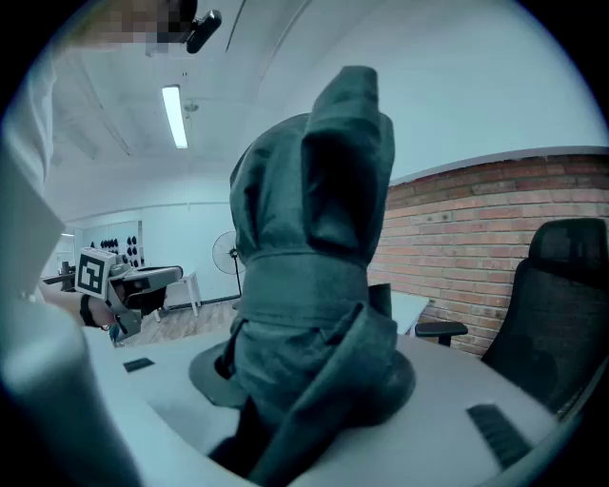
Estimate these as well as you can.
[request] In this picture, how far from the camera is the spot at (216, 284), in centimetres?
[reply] approx. 256.2 cm
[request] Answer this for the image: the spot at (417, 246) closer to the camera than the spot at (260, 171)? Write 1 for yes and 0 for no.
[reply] 0
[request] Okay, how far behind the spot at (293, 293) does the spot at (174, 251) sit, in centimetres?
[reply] approx. 205.7 cm
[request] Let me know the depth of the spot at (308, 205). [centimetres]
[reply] approx. 7.1 cm
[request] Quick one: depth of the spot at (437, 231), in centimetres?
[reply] approx. 60.1 cm
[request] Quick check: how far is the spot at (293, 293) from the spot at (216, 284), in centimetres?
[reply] approx. 313.3 cm
